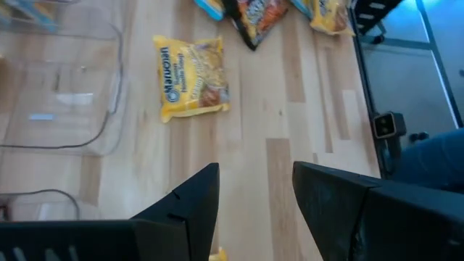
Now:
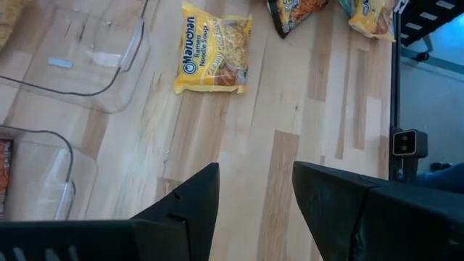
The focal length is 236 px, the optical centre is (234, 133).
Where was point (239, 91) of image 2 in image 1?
[224, 109]
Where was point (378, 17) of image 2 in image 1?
[335, 15]
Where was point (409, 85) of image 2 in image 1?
[373, 67]
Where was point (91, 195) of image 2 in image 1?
hidden
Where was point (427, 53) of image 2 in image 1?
[382, 35]
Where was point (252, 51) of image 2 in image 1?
[228, 68]
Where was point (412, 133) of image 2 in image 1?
[389, 116]
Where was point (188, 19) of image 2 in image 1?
[162, 50]
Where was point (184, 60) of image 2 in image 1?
[166, 90]
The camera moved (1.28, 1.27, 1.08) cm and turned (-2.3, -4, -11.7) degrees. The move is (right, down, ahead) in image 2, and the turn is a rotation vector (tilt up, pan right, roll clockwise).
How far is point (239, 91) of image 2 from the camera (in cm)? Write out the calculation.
Match in image 1: (224, 109)
Lens distortion: small
Without the rotation = (224, 109) rotated by (2.3, 4, 11.7) degrees = (246, 100)
Parallax in y = 100 − 91 = 9 px, too small to triangulate
Depth by eye ≈ 38.5 cm
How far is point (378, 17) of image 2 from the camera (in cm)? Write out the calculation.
Match in image 1: (335, 15)
Lens distortion: small
Without the rotation = (335, 15) rotated by (2.3, 4, 11.7) degrees = (382, 25)
Parallax in y = 25 − 17 = 8 px, too small to triangulate
Depth by eye ≈ 45.4 cm
